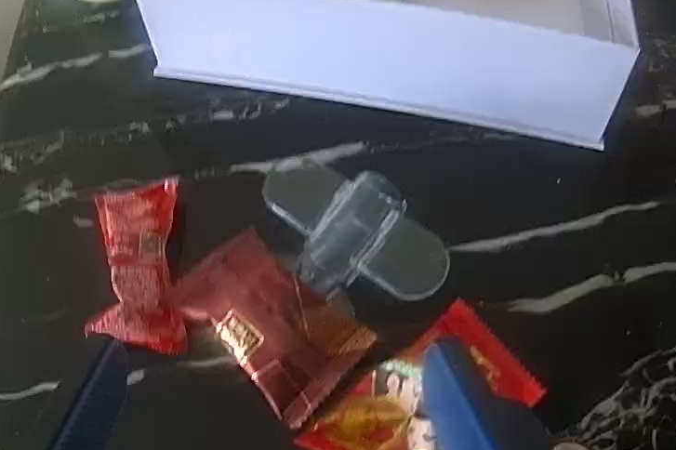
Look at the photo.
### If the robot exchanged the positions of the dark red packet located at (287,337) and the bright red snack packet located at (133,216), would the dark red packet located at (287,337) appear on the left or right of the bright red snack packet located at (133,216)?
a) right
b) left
b) left

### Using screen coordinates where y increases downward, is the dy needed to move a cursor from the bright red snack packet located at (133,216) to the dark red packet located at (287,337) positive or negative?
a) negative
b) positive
b) positive

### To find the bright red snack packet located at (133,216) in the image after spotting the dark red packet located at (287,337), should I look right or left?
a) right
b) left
b) left

